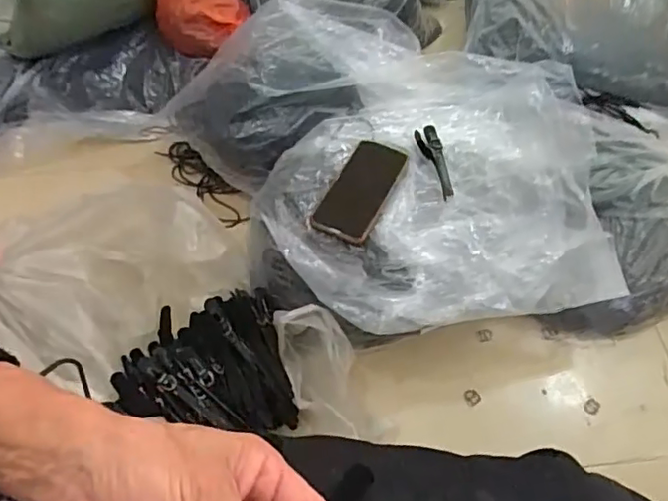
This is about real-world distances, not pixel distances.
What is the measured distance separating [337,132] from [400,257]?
23.3 cm

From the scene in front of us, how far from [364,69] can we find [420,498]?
0.751m

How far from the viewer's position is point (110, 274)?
0.805 m

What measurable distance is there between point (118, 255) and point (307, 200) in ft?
0.912

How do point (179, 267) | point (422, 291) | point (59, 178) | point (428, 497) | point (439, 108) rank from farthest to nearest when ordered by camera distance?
point (59, 178) → point (439, 108) → point (179, 267) → point (422, 291) → point (428, 497)

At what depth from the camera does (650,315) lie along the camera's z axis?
2.763 feet

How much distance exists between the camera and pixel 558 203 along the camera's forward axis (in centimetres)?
71.4

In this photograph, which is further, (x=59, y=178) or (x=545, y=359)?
(x=59, y=178)

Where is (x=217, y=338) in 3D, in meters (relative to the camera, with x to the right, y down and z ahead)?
(-0.151, 0.114, 0.744)

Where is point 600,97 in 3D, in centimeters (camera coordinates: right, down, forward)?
(47.9, -27.4, 102.5)

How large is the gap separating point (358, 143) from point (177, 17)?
47.5 centimetres

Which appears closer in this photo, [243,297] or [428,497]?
[428,497]

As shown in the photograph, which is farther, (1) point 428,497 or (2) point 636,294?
(2) point 636,294

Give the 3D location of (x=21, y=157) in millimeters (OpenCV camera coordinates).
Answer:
(-556, -165, 1027)

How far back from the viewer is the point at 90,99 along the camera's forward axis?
105.1 centimetres

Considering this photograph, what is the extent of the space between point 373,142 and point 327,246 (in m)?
0.184

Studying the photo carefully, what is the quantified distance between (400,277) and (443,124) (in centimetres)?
29.4

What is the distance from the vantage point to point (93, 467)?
0.240 meters

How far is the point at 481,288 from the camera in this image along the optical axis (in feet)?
2.337

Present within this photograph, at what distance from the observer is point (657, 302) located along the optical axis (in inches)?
32.78

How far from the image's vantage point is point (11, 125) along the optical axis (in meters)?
1.035

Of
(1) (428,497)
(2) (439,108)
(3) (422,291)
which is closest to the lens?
(1) (428,497)

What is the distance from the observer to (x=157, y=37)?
106.3cm
